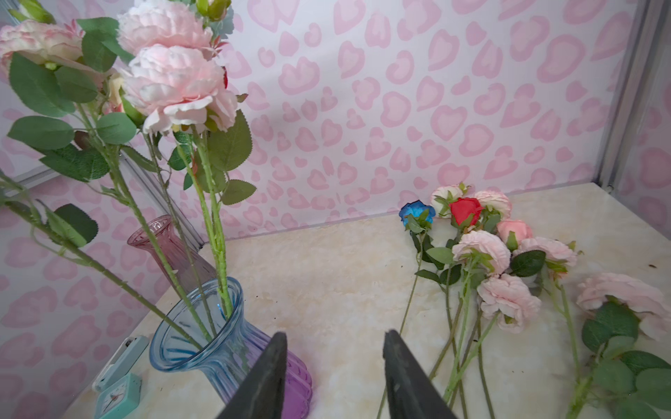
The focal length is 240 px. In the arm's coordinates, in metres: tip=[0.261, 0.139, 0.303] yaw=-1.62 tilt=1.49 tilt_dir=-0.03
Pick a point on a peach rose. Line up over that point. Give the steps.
Peach rose: at (504, 293)
Going straight down, the gripper lands: below the picture
Error right in the picture ≈ 0.172 m
Error up in the picture ≈ 0.166 m
Picture right, in the arm's axes = (cos(yaw), sin(yaw)) = (cos(-1.62), sin(-1.62)) = (-0.049, -0.999)
Picture up, in the arm's axes = (-sin(yaw), cos(yaw)) = (0.999, -0.049)
Move = error right × picture right + error up × picture up = 0.172 × (-0.049, -0.999) + 0.166 × (0.999, -0.049) = (0.157, -0.180) m
Goal = tip + move = (0.261, 0.139) + (0.157, -0.180) = (0.418, -0.041) m
Length of the move = √(0.157² + (-0.180)²) = 0.239 m
Already lined up (within 0.02 m)? 0.239 ≥ 0.02, so no
